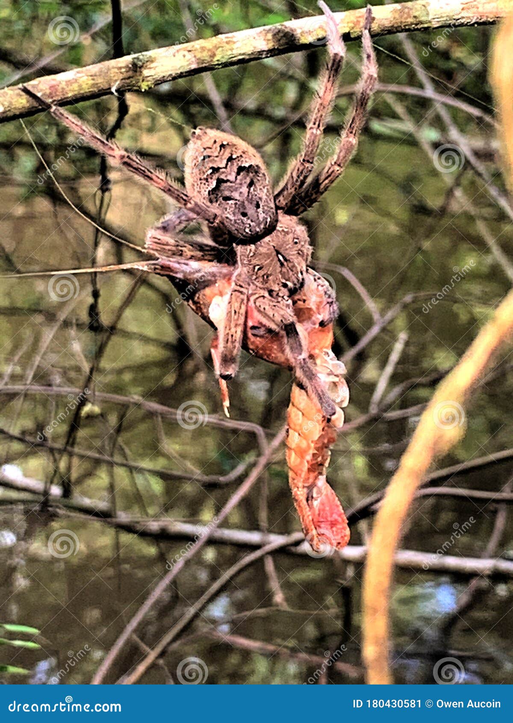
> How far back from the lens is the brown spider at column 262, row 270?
0.096 metres.
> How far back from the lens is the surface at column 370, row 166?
0.111 metres.
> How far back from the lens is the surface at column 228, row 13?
0.109 metres.
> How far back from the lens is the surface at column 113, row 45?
0.109 metres.
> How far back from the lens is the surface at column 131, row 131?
0.110 metres.
